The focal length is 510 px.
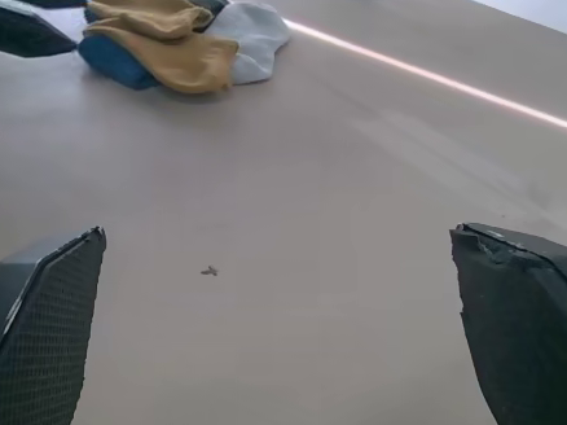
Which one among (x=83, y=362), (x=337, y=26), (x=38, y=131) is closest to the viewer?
(x=83, y=362)

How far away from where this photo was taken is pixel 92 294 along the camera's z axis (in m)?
0.092

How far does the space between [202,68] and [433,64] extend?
0.808 ft

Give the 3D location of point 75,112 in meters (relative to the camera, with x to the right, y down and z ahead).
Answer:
(-0.157, -0.076, 0.369)

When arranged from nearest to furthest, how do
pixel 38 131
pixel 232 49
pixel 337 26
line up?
pixel 38 131 < pixel 232 49 < pixel 337 26

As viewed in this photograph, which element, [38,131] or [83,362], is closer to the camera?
[83,362]

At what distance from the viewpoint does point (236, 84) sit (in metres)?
0.439

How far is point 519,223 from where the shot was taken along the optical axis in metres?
0.328

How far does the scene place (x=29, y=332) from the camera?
6.4 cm

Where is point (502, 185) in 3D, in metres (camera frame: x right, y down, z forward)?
(0.148, -0.018, 0.360)

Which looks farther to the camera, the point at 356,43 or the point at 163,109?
the point at 356,43

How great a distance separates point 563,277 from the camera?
7.5cm

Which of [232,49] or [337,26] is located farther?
[337,26]

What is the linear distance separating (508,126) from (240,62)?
0.231 m

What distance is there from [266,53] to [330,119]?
0.109 metres

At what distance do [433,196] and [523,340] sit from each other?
271mm

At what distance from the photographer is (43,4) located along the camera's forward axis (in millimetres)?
407

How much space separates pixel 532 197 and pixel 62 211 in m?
0.299

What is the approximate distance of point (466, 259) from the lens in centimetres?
9.7

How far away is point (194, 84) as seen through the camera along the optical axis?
0.394 meters

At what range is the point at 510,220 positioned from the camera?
329 millimetres

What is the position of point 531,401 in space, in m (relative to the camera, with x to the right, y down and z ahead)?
(0.035, 0.027, 0.076)

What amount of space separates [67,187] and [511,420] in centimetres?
27.3
